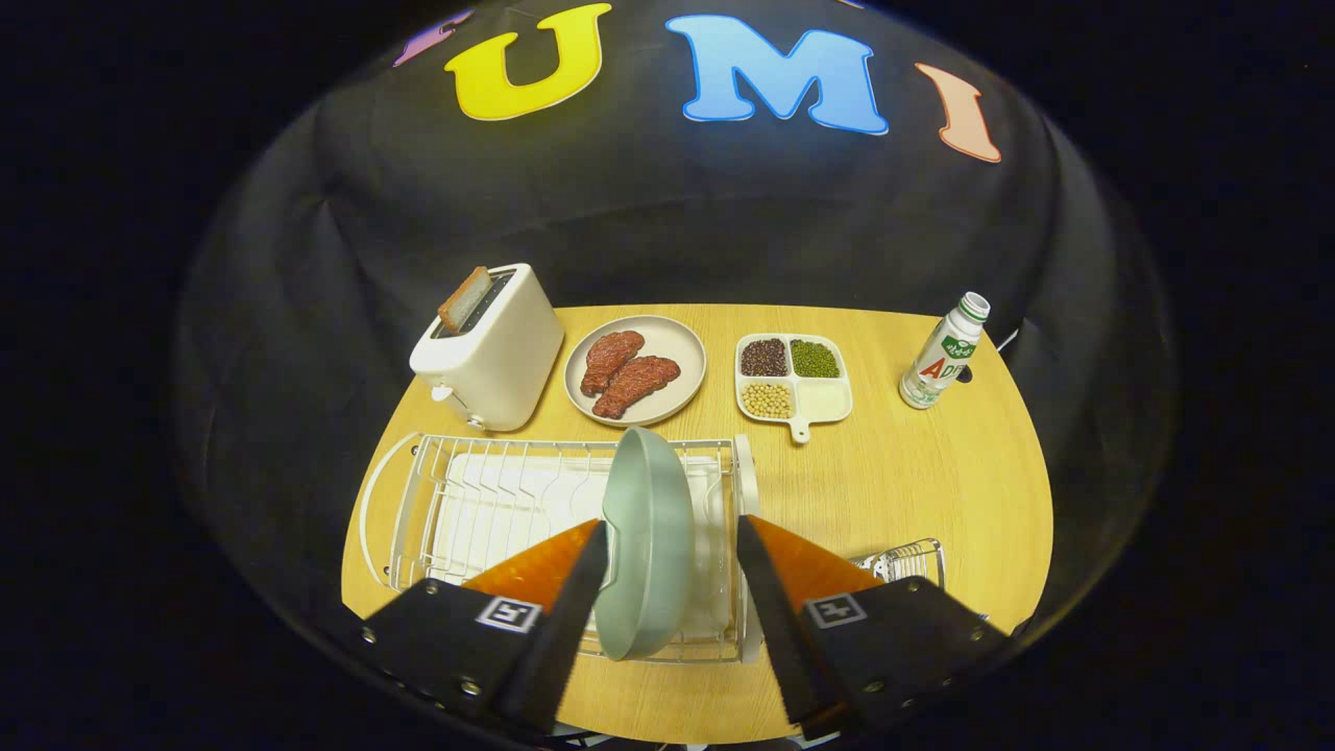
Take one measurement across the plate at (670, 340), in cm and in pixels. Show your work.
Real size ~ 20.2 cm
Opposite edges: (565, 388), (706, 353)
Size in the image = sqrt((706 - 565)**2 + (388 - 353)**2) = 145 px
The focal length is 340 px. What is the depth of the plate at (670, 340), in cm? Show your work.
Distance from the camera = focal length * real size / size in the image = 340 * 20.2 / 145 = 47.4 cm
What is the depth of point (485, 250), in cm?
53.7
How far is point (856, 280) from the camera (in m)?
0.59
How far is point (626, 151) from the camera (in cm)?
40.3
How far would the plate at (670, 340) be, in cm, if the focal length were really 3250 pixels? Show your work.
Distance from the camera = focal length * real size / size in the image = 3250 * 20.2 / 145 = 452.8 cm
